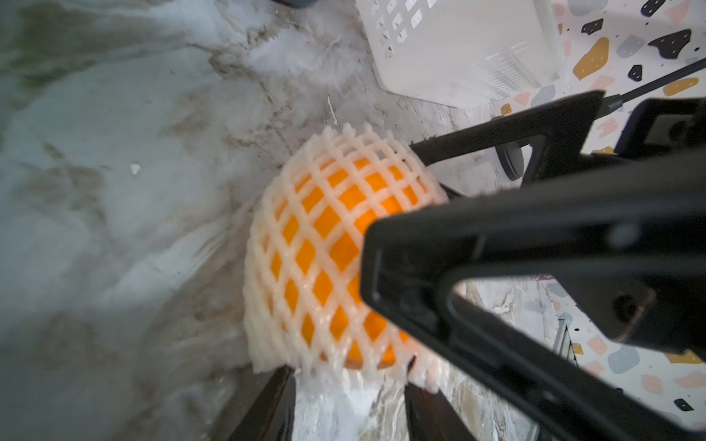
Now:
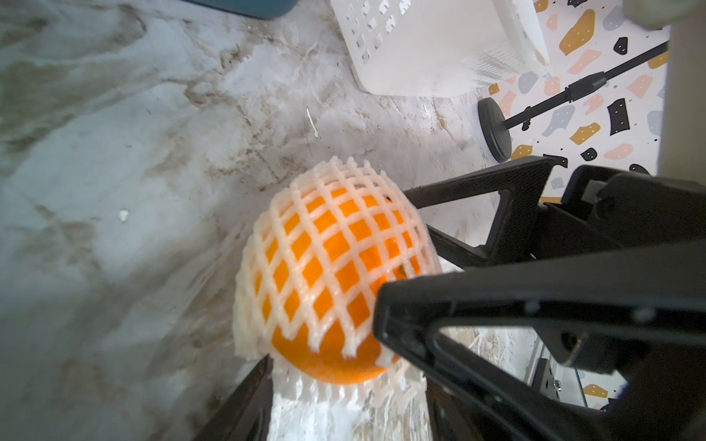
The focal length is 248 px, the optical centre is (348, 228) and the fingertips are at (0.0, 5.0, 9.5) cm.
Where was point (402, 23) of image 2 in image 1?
[428, 14]
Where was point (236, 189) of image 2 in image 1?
[253, 162]
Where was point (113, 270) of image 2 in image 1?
[117, 223]
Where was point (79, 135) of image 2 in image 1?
[98, 82]
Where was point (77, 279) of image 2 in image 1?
[79, 226]
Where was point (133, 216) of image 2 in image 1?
[145, 171]
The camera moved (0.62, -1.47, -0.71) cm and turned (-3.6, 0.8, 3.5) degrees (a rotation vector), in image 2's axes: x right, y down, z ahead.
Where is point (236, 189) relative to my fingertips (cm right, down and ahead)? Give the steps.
In image 1: (253, 162)
Lens distortion: small
Without the rotation = (253, 162) rotated by (3.6, -0.8, -3.5) degrees = (243, 151)
Disparity in y = 151 − 189 = -38 px
Pixels from centre = 151 − 228 = -77 px
Depth = (focal length × move down − pixels from centre × move ahead) / disparity = (248 × (-1.47) − (-77) × (-0.71)) / (-38) = (-364.56 − 54.67) / (-38) = -419.23 / (-38) = 11.0 cm
Right of the camera = (x − centre x) × depth / focal length = (236 − 348) × 11.0 / 248 = -5.0 cm
Down from the camera = (y − centre y) × depth / focal length = (189 − 228) × 11.0 / 248 = -1.7 cm
From the fingertips = (right, down, depth) − fingertips = (-5.0, -1.7, 11.0) − (0.0, 5.0, 9.5) = (-5.0, -6.7, 1.5) cm
Between the fingers? no
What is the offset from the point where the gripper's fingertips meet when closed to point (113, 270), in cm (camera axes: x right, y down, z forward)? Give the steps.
In image 1: (117, 223)
Lens distortion: small
Without the rotation = (117, 223) rotated by (3.6, -0.8, -3.5) degrees = (110, 222)
Disparity in y = 222 − 270 = -48 px
Pixels from centre = 222 − 228 = -6 px
Depth = (focal length × move down − pixels from centre × move ahead) / disparity = (248 × (-1.47) − (-6) × (-0.71)) / (-48) = (-364.56 − 4.26) / (-48) = -368.82 / (-48) = 7.7 cm
Right of the camera = (x − centre x) × depth / focal length = (113 − 348) × 7.7 / 248 = -7.3 cm
Down from the camera = (y − centre y) × depth / focal length = (270 − 228) × 7.7 / 248 = 1.3 cm
From the fingertips = (right, down, depth) − fingertips = (-7.3, 1.3, 7.7) − (0.0, 5.0, 9.5) = (-7.3, -3.7, -1.8) cm
Between the fingers? no
